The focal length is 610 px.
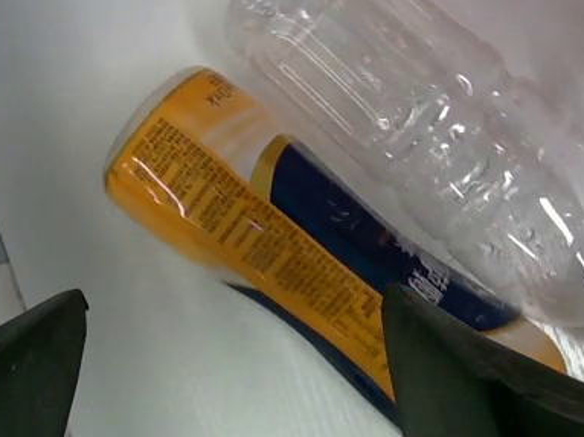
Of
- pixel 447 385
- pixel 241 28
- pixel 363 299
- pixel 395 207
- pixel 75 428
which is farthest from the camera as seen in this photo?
pixel 75 428

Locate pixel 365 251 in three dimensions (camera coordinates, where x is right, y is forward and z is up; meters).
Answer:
(0.025, 0.208, -0.011)

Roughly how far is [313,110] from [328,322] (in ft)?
0.27

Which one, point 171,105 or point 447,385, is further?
point 171,105

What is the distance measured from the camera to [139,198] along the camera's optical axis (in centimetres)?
21.1

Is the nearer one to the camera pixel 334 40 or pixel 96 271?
pixel 334 40

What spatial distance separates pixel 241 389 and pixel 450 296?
106mm

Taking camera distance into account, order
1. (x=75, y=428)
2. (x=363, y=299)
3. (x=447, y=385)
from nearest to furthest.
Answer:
(x=447, y=385) → (x=363, y=299) → (x=75, y=428)

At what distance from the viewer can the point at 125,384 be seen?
269 millimetres

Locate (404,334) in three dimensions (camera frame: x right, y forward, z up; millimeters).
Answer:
(24, 132, -25)

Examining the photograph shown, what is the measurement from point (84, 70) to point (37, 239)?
0.08m

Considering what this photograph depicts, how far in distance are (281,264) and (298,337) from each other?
2.72 inches

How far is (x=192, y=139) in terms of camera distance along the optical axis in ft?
0.67

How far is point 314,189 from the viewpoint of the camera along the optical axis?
0.21 metres

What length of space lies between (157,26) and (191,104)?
0.283ft

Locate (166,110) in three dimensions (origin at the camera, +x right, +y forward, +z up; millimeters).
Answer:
(-43, 206, 37)

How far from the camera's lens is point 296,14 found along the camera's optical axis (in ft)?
0.71

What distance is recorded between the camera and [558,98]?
0.26m

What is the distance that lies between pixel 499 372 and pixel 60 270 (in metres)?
0.23

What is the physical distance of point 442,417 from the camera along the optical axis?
10.6cm

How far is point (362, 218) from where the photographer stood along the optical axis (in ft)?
0.70

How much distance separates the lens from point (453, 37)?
226 millimetres

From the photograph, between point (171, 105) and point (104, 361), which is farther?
point (104, 361)
